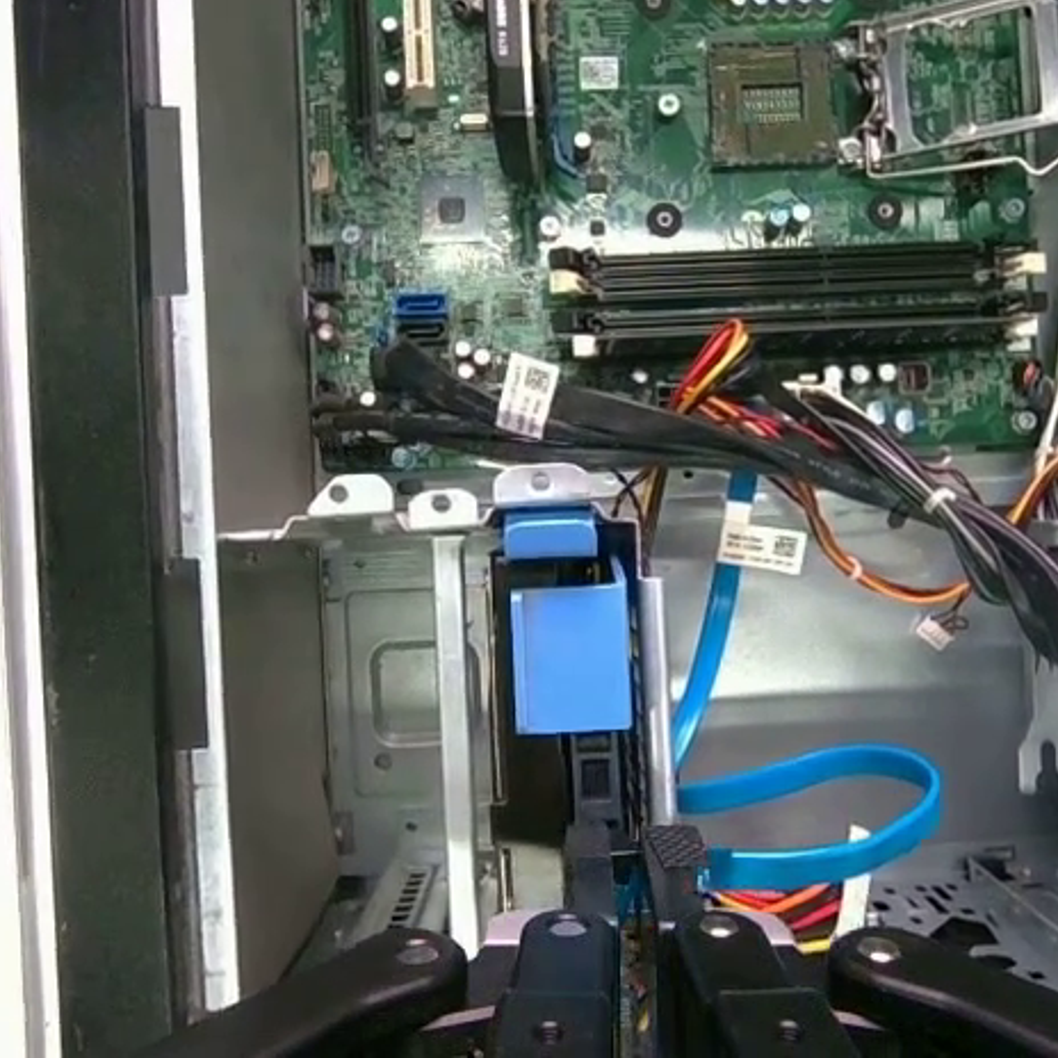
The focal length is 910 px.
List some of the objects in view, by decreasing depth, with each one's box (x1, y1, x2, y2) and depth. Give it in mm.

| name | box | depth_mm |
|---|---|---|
| black RAM slot | [550, 244, 1015, 306] | 296 |
| black RAM slot | [554, 301, 1026, 365] | 282 |
| blue plastic latch | [511, 561, 634, 734] | 162 |
| blue plastic latch | [504, 506, 597, 561] | 158 |

